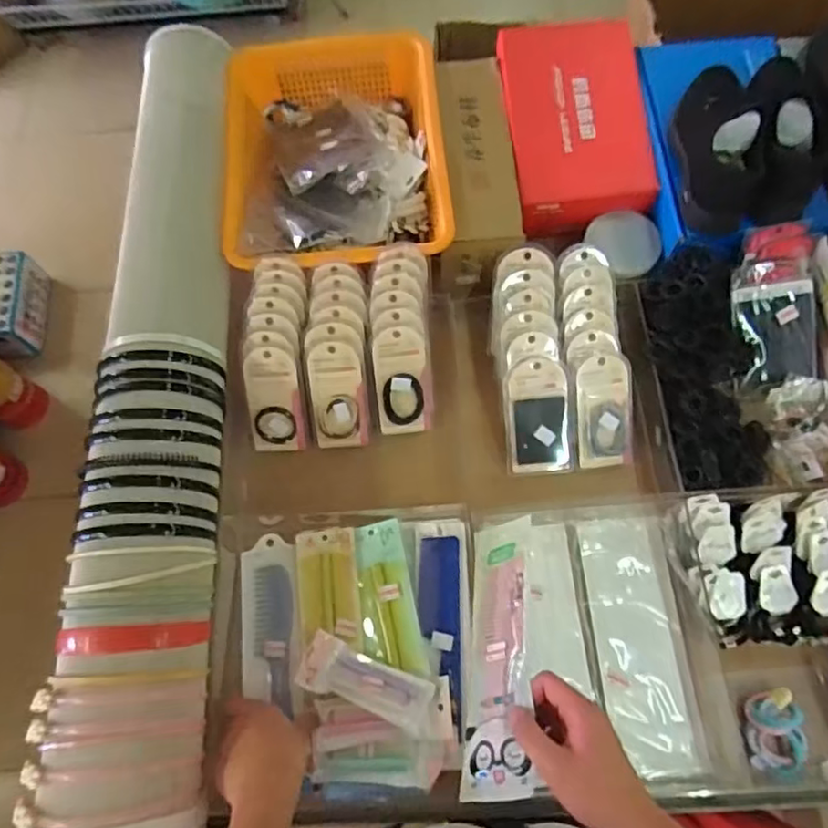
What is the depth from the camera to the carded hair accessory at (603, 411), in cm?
76.5
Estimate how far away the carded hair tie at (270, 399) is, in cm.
76.3
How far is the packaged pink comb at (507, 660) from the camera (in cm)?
58.4
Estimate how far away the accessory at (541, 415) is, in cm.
76.4
